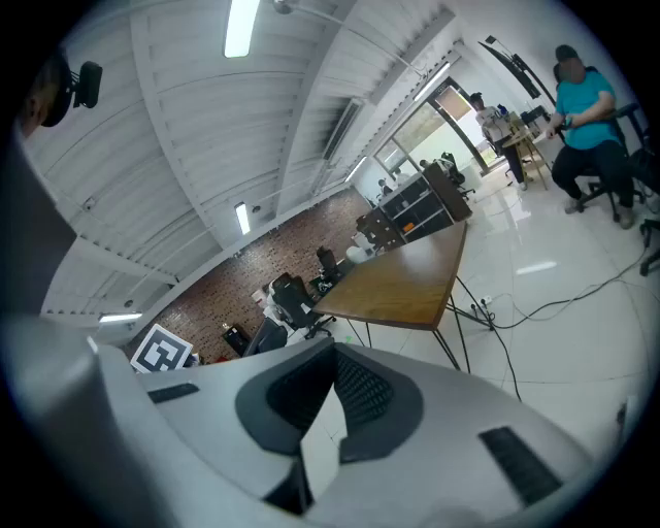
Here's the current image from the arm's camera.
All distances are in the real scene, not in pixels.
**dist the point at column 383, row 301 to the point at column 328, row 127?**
317 cm

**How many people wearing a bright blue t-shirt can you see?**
Just one

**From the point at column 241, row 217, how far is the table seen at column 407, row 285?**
272 cm

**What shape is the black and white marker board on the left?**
Square

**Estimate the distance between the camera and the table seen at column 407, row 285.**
51 cm

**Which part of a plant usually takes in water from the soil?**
The roots

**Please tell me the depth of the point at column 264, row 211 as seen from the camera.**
362 cm

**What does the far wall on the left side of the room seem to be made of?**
It seems to be made of brick.

